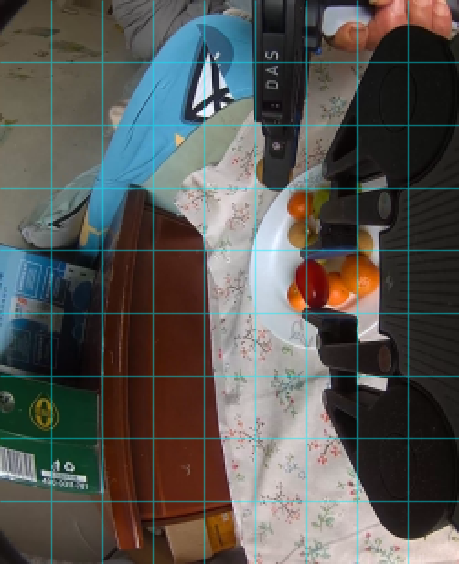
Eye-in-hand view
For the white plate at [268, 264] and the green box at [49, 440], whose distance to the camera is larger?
The white plate is further away.
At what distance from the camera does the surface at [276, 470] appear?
226 mm from the camera.
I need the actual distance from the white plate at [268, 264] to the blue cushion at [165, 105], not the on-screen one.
Estimated: 243 mm.
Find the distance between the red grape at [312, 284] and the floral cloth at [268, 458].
About 213 mm apart.
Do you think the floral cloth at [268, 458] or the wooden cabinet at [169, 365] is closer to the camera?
It looks like the floral cloth is nearer.
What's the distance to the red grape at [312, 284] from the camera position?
It's roughly 144 mm from the lens.
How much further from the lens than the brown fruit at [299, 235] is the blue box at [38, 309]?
My estimate is 123 mm.
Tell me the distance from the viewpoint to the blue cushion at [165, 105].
About 268 mm from the camera.
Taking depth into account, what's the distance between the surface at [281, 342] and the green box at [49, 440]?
Roughly 263 mm.
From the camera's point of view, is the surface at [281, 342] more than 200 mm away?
yes
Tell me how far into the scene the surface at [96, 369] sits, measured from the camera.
Somewhere near 253 mm.
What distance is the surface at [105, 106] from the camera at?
Looks like 906 mm.
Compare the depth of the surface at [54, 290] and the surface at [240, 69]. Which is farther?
The farther one is the surface at [54, 290].
